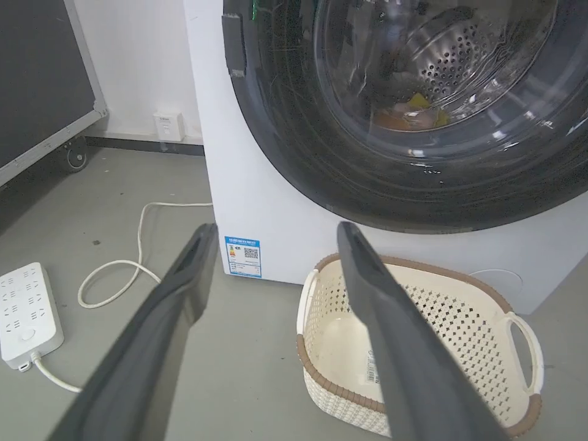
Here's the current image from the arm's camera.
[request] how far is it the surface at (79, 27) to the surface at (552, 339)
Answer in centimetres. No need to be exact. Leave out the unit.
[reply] 146
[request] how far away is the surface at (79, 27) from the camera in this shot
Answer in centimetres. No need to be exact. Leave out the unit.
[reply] 87
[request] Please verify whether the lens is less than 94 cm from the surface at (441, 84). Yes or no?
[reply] Yes
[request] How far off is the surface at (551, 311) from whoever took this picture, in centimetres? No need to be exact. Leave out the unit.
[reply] 63
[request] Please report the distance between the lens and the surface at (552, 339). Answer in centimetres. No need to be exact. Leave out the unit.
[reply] 58
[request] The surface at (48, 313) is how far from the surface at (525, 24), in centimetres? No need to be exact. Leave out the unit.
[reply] 88
